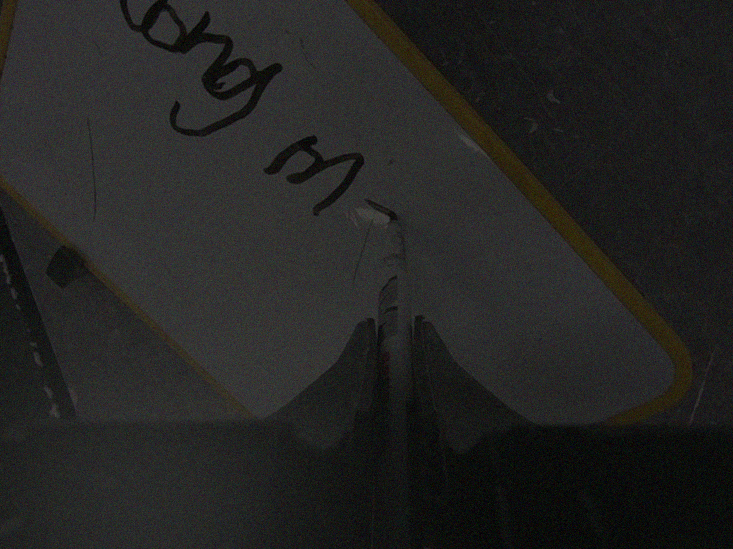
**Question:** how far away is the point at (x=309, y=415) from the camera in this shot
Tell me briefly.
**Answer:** Looks like 80 millimetres.

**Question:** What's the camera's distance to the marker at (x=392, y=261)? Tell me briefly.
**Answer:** 167 millimetres from the camera.

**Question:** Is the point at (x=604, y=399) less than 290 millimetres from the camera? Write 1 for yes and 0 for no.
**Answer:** 1

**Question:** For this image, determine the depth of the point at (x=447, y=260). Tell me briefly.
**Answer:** About 186 millimetres.

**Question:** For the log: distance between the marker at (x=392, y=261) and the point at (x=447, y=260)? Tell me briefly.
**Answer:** Best guess: 29 millimetres.

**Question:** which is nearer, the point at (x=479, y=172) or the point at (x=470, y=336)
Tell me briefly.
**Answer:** The point at (x=479, y=172), it seems.

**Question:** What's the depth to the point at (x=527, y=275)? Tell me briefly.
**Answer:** About 175 millimetres.

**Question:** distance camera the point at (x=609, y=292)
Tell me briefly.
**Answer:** 166 millimetres from the camera.

